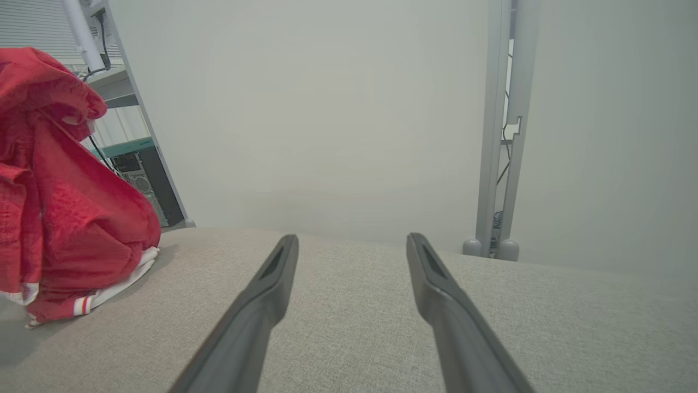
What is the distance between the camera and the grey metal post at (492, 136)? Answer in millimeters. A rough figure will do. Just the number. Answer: 526
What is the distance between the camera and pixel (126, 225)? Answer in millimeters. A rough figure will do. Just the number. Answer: 365
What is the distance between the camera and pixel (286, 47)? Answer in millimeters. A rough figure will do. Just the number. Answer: 605
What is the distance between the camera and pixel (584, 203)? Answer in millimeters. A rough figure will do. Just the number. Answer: 503
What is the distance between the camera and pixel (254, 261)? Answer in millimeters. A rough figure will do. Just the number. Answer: 383
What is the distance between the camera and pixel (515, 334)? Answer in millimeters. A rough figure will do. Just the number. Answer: 222
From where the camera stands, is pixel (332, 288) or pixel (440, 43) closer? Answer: pixel (332, 288)
